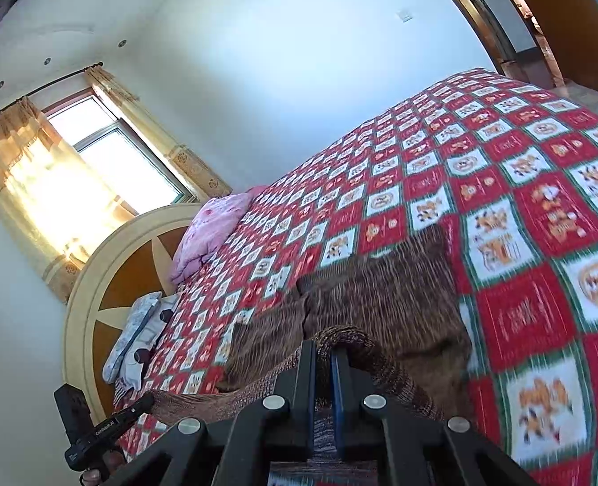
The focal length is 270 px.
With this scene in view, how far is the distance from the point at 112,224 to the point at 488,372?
185.8 cm

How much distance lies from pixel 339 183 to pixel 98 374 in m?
1.413

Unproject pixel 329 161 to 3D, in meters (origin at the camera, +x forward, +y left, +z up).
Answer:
(1.117, -0.123, 0.345)

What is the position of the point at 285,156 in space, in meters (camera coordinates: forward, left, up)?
(2.380, 0.126, 0.776)

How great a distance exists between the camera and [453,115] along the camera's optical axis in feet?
2.001

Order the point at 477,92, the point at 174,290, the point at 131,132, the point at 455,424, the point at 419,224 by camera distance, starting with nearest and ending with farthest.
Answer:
1. the point at 455,424
2. the point at 419,224
3. the point at 477,92
4. the point at 174,290
5. the point at 131,132

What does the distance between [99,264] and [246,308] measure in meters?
1.148

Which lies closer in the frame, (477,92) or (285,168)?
(477,92)

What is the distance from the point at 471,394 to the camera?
17.2 cm

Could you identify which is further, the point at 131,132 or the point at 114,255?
the point at 131,132

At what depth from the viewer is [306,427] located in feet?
0.216

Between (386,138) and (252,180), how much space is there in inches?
75.26

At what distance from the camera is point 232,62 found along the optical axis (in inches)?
76.21

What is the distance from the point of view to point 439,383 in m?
0.195

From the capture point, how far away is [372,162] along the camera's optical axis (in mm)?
742

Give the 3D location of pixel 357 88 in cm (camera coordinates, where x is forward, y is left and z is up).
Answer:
(188.3, -42.8, 123.2)

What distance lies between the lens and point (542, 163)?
274 millimetres

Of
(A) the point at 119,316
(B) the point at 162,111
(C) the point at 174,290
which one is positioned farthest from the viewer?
(B) the point at 162,111

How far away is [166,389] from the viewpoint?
62.0 centimetres

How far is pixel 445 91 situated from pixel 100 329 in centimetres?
188.8

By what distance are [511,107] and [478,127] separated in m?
0.115

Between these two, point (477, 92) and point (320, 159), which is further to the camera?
point (320, 159)

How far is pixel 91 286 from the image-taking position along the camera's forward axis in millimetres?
1147
